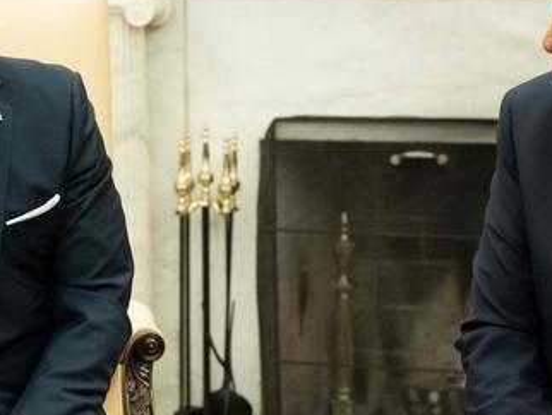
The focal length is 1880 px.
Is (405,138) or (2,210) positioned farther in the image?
(405,138)

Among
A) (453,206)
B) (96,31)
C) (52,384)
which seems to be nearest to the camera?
(52,384)

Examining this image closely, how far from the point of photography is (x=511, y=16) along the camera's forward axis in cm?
436

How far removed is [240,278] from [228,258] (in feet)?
0.27

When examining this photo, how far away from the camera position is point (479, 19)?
437 centimetres

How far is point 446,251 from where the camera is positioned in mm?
4350

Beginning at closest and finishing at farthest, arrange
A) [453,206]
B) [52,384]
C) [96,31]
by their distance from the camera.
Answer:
[52,384] → [96,31] → [453,206]

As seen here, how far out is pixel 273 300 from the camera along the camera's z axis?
4.37 metres

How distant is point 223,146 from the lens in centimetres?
448

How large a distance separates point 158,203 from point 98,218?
6.30ft

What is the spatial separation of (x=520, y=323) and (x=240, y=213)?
216 cm

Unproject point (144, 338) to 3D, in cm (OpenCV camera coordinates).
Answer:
(-19, 19, 270)

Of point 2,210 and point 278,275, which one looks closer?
point 2,210

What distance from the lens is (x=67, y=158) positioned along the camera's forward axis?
103 inches

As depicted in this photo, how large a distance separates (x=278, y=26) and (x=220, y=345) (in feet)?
2.56

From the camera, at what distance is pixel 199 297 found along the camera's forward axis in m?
4.56

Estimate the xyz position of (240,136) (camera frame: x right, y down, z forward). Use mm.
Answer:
(-84, -170, 4507)

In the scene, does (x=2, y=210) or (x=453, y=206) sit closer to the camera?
(x=2, y=210)

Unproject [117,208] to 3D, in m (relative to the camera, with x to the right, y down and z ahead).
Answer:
(-0.22, 0.00, 2.67)

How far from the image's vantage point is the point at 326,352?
14.6ft

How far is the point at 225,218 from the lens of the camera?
177 inches

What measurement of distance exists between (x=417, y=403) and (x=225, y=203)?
65 centimetres

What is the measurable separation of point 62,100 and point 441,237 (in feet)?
5.93
